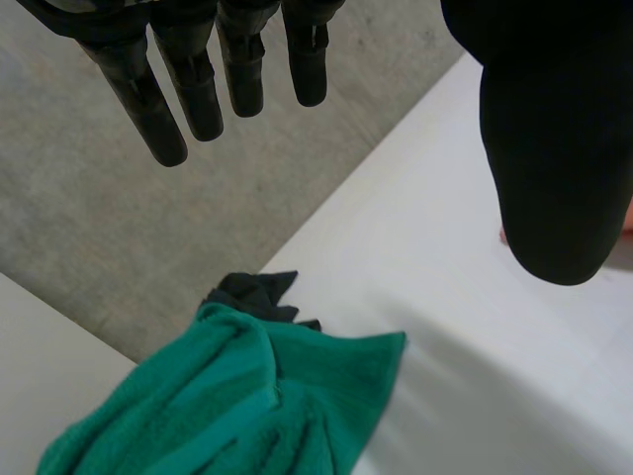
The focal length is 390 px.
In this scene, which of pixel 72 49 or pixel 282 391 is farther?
pixel 72 49

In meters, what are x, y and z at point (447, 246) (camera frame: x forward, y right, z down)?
(0.342, 0.115, 0.005)

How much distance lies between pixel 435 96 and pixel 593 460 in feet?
2.051

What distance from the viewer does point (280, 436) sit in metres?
0.227

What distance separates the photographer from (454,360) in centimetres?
25.3

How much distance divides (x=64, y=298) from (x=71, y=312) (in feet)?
0.082

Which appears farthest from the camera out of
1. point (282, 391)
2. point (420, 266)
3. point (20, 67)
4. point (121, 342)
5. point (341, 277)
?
point (121, 342)

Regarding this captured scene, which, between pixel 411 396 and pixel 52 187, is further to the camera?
pixel 52 187

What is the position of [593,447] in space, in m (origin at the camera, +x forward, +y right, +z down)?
(0.171, 0.122, 0.092)

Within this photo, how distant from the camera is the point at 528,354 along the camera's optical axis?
0.724ft

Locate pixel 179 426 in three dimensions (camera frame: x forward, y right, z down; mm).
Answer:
(267, -96, 128)

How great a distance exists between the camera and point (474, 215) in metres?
0.347

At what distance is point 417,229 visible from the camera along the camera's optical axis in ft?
1.315

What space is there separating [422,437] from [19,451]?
1.562 ft

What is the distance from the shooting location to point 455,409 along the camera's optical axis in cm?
22.7

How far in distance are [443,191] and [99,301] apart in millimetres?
552

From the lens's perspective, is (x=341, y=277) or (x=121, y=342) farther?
(x=121, y=342)

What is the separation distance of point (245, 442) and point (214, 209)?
0.477 metres

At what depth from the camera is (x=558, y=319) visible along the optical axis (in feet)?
0.730

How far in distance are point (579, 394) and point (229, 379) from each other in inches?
8.68

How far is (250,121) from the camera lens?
0.645m

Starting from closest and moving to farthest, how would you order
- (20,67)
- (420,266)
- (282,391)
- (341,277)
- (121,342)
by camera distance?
(282,391) < (420,266) < (341,277) < (20,67) < (121,342)

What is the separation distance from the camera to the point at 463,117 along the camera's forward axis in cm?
52.0
